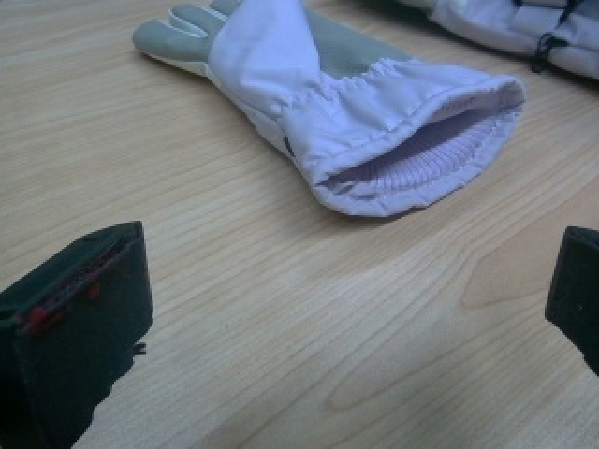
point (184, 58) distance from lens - 250 millimeters
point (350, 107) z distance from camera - 176 millimeters
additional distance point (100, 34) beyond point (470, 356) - 195 millimeters
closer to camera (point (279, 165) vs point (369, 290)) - point (369, 290)
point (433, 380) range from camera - 123 millimeters
